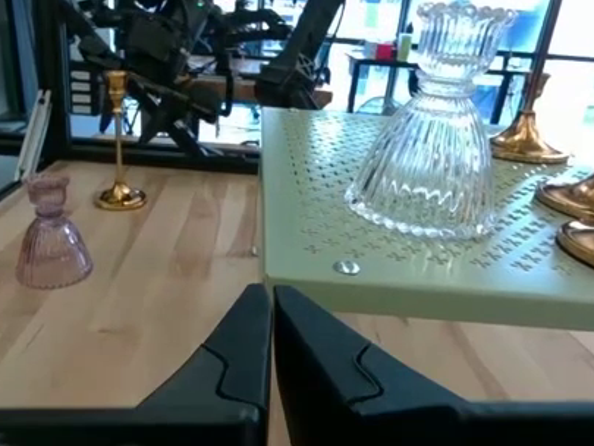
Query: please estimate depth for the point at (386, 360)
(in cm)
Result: 7.3 centimeters, roughly.
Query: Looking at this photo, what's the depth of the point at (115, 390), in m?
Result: 0.305 meters from the camera.
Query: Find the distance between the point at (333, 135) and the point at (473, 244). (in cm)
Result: About 18.0 centimeters, straight-line.
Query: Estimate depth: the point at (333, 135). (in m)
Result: I'd estimate 0.366 meters.
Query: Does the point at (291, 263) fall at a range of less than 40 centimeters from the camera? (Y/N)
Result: Y
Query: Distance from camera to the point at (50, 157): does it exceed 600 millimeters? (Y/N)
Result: Y
